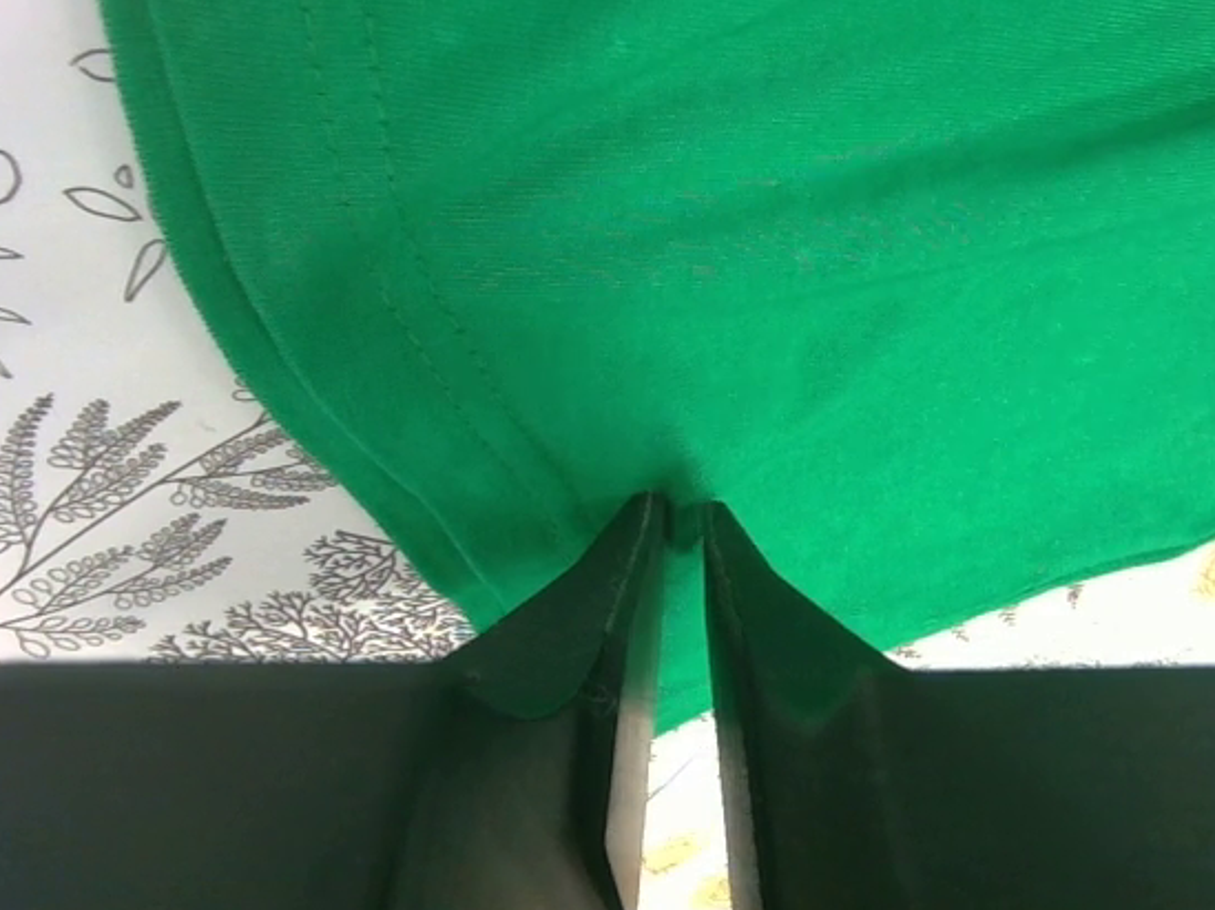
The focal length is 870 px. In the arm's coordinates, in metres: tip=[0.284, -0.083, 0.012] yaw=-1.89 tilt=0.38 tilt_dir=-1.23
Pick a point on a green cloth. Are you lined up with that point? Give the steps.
Green cloth: pixel (835, 204)
Spot straight below the gripper: (676, 515)
Gap right in the picture ≈ 0.023 m
Gap up in the picture ≈ 0.054 m
Picture right, in the arm's axes = (cos(yaw), sin(yaw)) = (cos(-1.89), sin(-1.89)) = (-0.314, -0.949)
Picture up, in the arm's axes = (-sin(yaw), cos(yaw)) = (0.949, -0.314)
Move = gap right × picture right + gap up × picture up = 0.023 × (-0.314, -0.949) + 0.054 × (0.949, -0.314) = (0.044, -0.039) m
Target = tip + move = (0.284, -0.083) + (0.044, -0.039) = (0.328, -0.122) m
Distance to move = √(0.044² + (-0.039)²) = 0.059 m
Lined up (within 0.02 m)? 0.059 ≥ 0.02, so no
